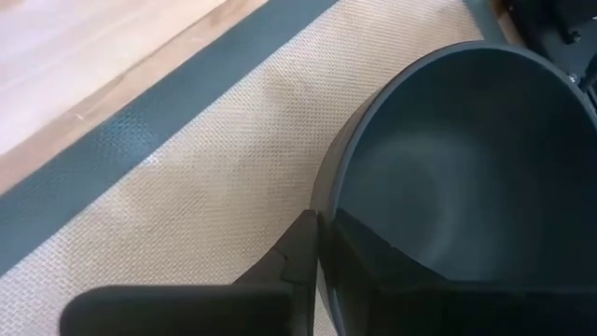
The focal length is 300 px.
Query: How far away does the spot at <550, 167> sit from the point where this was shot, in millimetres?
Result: Approx. 151 millimetres
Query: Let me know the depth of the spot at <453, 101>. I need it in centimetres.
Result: Approx. 14.5 centimetres
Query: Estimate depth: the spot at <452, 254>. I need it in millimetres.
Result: Approx. 162 millimetres
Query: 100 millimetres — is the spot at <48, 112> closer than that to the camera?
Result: No
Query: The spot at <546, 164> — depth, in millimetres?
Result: Approx. 152 millimetres
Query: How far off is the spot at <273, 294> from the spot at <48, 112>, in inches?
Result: Approx. 5.9 inches
